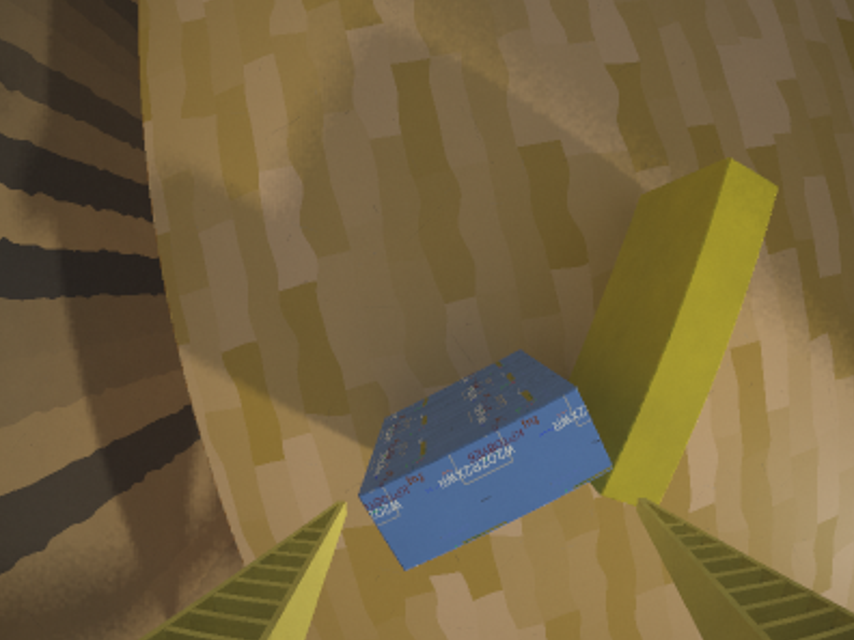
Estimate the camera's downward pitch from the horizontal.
approximately 87 degrees
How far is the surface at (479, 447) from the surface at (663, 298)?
approximately 12.2 cm
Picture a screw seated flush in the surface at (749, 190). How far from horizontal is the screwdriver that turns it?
approximately 90 degrees
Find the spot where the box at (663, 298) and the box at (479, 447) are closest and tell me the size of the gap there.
approximately 0.8 cm
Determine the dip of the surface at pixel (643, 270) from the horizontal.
approximately 90 degrees
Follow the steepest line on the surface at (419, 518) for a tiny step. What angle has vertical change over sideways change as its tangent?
approximately 0 degrees
